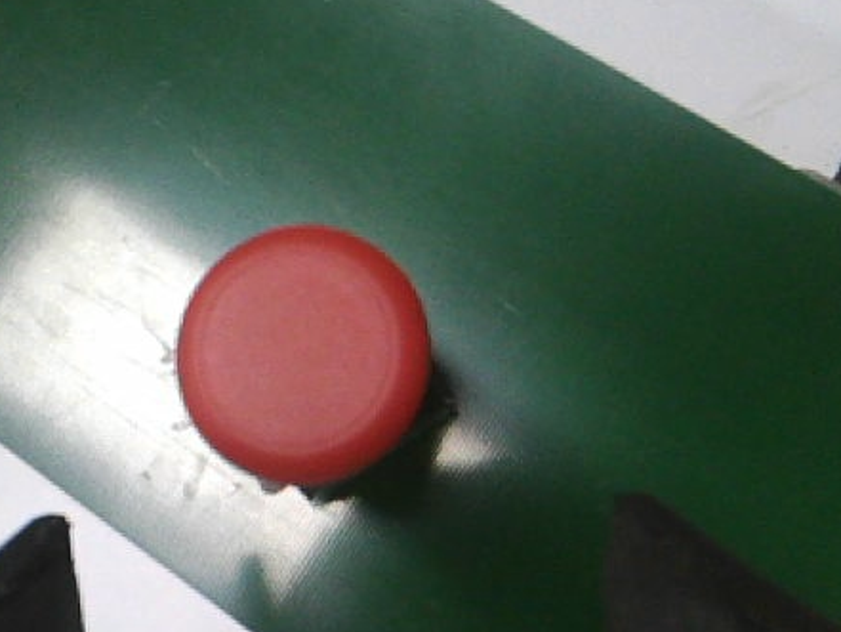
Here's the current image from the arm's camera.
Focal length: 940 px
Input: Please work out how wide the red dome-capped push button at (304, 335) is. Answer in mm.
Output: 35
